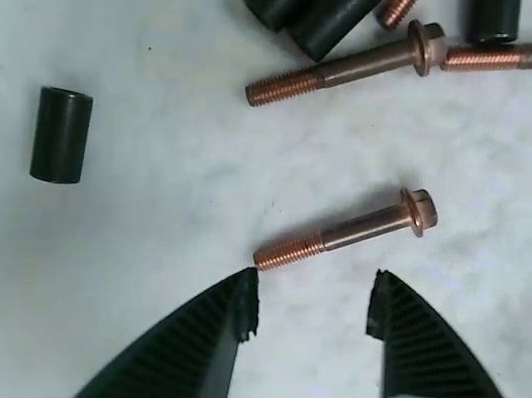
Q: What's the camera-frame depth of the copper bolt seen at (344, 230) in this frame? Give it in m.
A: The distance between the lens and the copper bolt seen at (344, 230) is 0.178 meters.
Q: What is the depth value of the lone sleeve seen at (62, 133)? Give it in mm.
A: From the lens, the lone sleeve seen at (62, 133) is about 164 millimeters away.
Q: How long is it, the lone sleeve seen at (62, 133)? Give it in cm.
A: The physical length of the lone sleeve seen at (62, 133) comes to roughly 3.4 centimeters.
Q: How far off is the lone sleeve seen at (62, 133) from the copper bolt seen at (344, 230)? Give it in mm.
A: The distance from the copper bolt seen at (344, 230) to the lone sleeve seen at (62, 133) is 110 millimeters.
